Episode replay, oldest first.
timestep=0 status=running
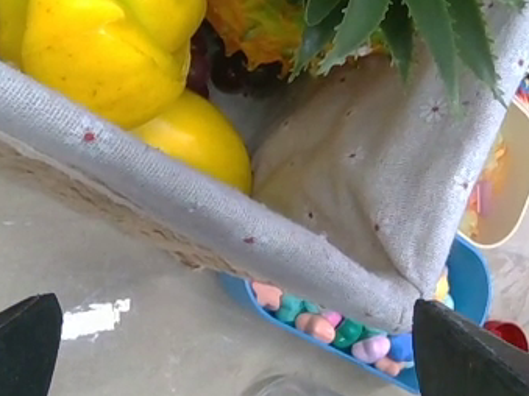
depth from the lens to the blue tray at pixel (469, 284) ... 41 centimetres
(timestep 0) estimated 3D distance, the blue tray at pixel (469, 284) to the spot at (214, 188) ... 31 centimetres
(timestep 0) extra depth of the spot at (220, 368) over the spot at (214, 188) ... 21 centimetres
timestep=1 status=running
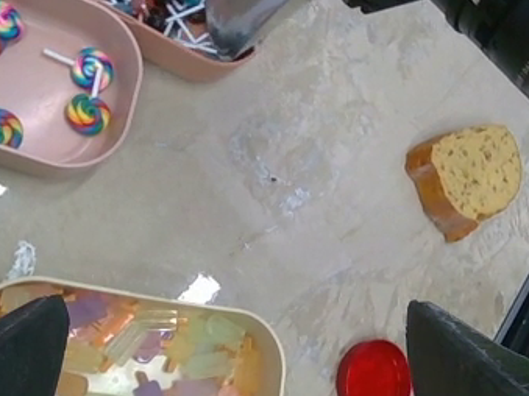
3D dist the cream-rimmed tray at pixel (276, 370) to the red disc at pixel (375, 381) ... 11 centimetres
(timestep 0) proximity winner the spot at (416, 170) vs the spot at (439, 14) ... the spot at (439, 14)
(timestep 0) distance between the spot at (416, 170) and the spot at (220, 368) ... 20 centimetres
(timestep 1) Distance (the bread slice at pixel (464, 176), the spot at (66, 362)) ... 35 centimetres
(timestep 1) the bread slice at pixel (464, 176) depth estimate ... 52 centimetres
